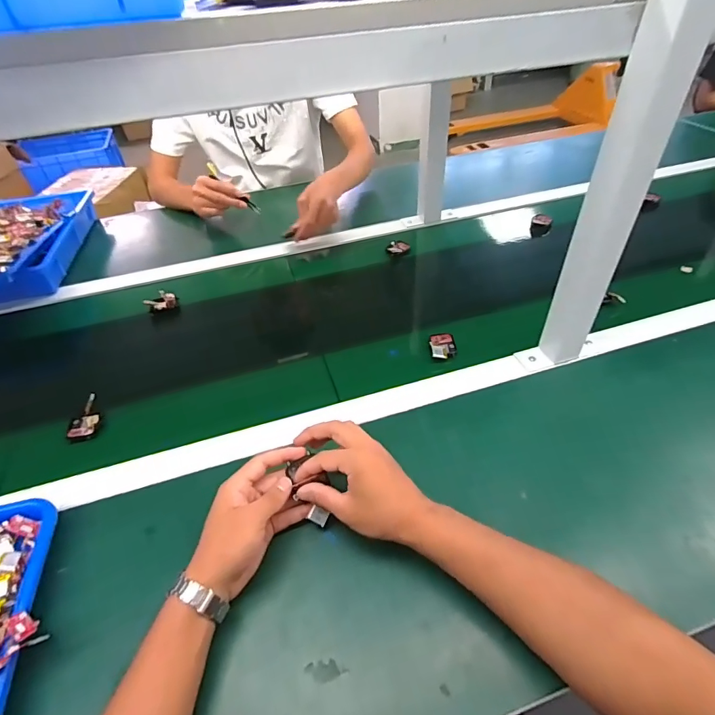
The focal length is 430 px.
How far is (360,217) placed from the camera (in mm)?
1009

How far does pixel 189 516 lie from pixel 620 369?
21.54 inches

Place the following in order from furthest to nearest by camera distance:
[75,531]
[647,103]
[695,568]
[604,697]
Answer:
[75,531]
[695,568]
[647,103]
[604,697]

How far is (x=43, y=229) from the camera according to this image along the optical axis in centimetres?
74.7

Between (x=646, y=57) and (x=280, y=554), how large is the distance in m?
0.557

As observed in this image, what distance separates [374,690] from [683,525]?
33.6 cm

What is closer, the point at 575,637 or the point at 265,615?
the point at 575,637

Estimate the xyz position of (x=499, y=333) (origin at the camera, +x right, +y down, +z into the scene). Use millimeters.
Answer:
(259, -45, 779)

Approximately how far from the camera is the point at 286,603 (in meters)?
0.406

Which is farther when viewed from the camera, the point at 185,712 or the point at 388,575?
the point at 388,575

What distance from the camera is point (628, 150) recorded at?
15.49 inches

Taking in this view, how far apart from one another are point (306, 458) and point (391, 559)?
126mm

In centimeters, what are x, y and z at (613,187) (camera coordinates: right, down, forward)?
(25.8, -17.3, 42.2)

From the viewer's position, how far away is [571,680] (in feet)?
1.089

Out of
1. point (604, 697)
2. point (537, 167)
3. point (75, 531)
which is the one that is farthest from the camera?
point (537, 167)

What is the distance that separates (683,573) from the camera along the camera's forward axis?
0.420 m

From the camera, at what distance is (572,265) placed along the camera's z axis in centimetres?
50.1

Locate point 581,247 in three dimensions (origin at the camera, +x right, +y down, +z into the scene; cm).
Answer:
(25.5, -12.7, 48.1)

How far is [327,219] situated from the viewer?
2.534ft

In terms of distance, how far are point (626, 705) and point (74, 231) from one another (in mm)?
1035

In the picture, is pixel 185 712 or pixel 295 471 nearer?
pixel 185 712

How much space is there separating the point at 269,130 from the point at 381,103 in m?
1.834

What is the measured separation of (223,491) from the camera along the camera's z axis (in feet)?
1.344
